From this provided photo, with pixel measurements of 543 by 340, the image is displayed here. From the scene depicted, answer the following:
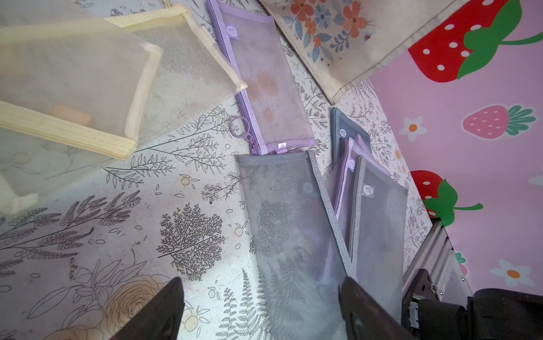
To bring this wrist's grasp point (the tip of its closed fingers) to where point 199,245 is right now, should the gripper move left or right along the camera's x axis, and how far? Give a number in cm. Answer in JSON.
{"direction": "left", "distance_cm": 6.0}

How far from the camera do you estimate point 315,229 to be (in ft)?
0.829

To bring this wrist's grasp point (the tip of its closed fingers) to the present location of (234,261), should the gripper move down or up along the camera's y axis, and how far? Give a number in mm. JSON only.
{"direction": "down", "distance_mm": 28}

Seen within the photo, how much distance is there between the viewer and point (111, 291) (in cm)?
13.5

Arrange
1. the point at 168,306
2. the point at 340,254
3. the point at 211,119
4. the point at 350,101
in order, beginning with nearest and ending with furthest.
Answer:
the point at 168,306 → the point at 211,119 → the point at 340,254 → the point at 350,101

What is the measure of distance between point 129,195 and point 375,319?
0.178 m

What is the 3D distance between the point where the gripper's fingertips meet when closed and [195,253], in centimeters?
9.9

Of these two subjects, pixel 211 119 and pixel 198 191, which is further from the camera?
pixel 211 119

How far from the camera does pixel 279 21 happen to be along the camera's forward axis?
32.4 cm

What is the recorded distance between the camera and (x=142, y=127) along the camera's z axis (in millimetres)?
175

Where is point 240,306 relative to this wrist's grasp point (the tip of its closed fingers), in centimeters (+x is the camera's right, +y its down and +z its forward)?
(-2.3, 6.4, 8.4)

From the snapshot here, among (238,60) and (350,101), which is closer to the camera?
(238,60)

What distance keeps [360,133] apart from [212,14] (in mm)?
310

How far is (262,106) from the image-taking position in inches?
10.35

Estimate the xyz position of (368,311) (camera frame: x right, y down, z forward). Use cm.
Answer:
(3.8, 4.6, 7.0)

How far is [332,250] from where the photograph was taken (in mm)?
249

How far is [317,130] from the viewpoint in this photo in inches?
12.41

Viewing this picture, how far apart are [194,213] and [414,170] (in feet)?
1.885

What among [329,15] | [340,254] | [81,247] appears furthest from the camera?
[329,15]

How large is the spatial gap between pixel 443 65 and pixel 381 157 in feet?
0.782

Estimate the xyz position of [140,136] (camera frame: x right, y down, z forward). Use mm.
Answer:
(-113, -34, 173)

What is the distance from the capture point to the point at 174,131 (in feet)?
0.621

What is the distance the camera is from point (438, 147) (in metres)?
0.463

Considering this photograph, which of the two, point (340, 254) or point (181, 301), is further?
point (340, 254)

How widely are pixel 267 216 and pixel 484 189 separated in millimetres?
529

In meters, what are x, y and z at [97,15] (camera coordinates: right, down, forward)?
(-0.160, -0.145, 0.182)

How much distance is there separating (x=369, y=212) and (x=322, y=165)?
0.401ft
